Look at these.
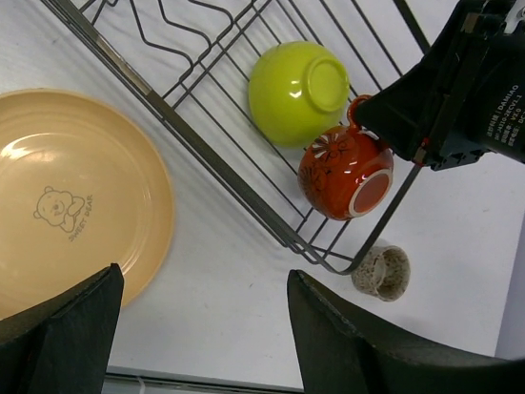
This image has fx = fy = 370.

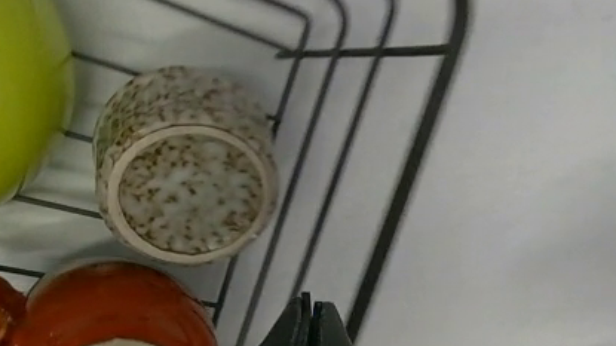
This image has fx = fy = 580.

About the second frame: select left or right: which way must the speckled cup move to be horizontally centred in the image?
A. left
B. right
B
